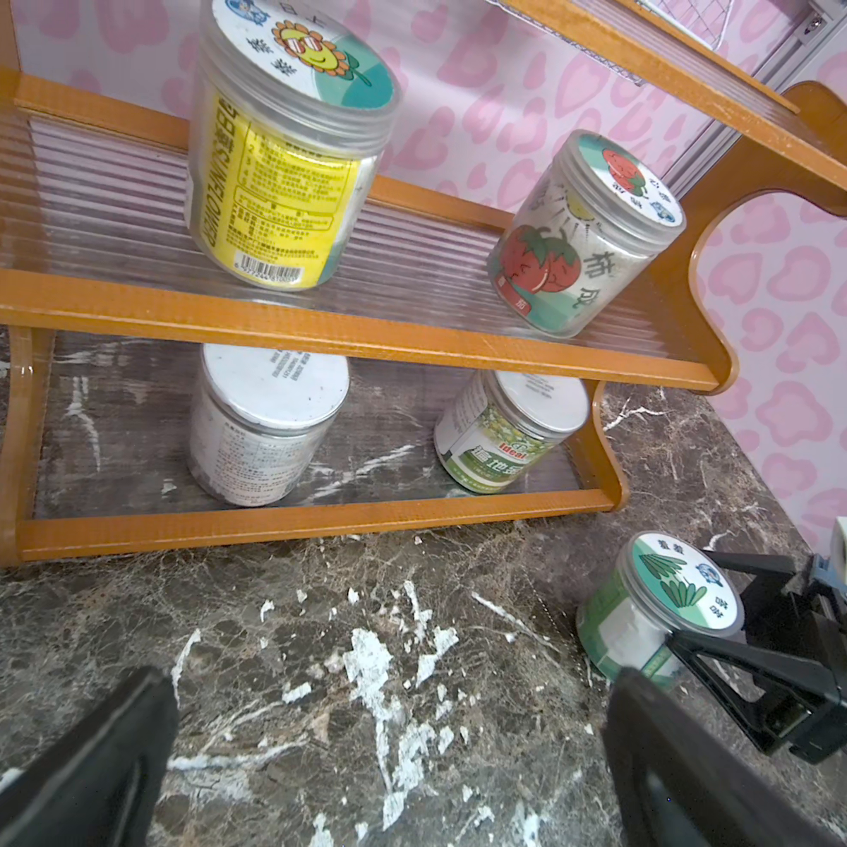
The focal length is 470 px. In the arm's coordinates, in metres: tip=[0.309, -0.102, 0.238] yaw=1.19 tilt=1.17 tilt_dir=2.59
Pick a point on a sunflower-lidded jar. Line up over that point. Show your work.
Sunflower-lidded jar: at (296, 89)
Spot straight below the gripper: (233, 771)
Gap right in the image ≈ -0.046 m, after correcting for the viewing angle (in raw pixels, the point is right of the landing spot)
Gap up in the image ≈ 0.175 m
Image right, in the arm's axes = (cos(yaw), sin(yaw)) = (cos(1.19), sin(1.19)) = (0.372, 0.928)
Image up, in the arm's axes = (-sin(yaw), cos(yaw)) = (-0.928, 0.372)
Move = gap right × image right + gap up × image up = -0.046 × (0.372, 0.928) + 0.175 × (-0.928, 0.372) = (-0.180, 0.022) m
New position = tip + move = (0.309, -0.102) + (-0.180, 0.022) = (0.129, -0.080) m
Length of the move = √((-0.180)² + 0.022²) = 0.181 m
Lined up to begin with (within 0.02 m)? 0.181 ≥ 0.02, so no
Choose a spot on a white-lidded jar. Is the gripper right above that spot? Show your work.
White-lidded jar: at (268, 395)
Spot straight below the gripper: (233, 771)
Gap right in the image ≈ -0.028 m, after correcting for the viewing angle (in raw pixels, the point is right of the landing spot)
Gap up in the image ≈ 0.146 m
Image right, in the arm's axes = (cos(yaw), sin(yaw)) = (cos(1.19), sin(1.19)) = (0.372, 0.928)
Image up, in the arm's axes = (-sin(yaw), cos(yaw)) = (-0.928, 0.372)
Move = gap right × image right + gap up × image up = -0.028 × (0.372, 0.928) + 0.146 × (-0.928, 0.372) = (-0.146, 0.028) m
New position = tip + move = (0.309, -0.102) + (-0.146, 0.028) = (0.163, -0.074) m
Length of the move = √((-0.146)² + 0.028²) = 0.149 m
Lined up (within 0.02 m)? 0.149 ≥ 0.02, so no
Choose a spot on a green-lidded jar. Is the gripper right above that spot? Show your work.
Green-lidded jar: at (663, 592)
Spot straight below the gripper: (233, 771)
Gap right in the image ≈ 0.268 m
Gap up in the image ≈ 0.100 m
Image right, in the arm's axes = (cos(yaw), sin(yaw)) = (cos(1.19), sin(1.19)) = (0.372, 0.928)
Image up, in the arm's axes = (-sin(yaw), cos(yaw)) = (-0.928, 0.372)
Move = gap right × image right + gap up × image up = 0.268 × (0.372, 0.928) + 0.100 × (-0.928, 0.372) = (0.007, 0.286) m
New position = tip + move = (0.309, -0.102) + (0.007, 0.286) = (0.316, 0.184) m
Length of the move = √(0.007² + 0.286²) = 0.286 m
Lined up (within 0.02 m)? 0.286 ≥ 0.02, so no
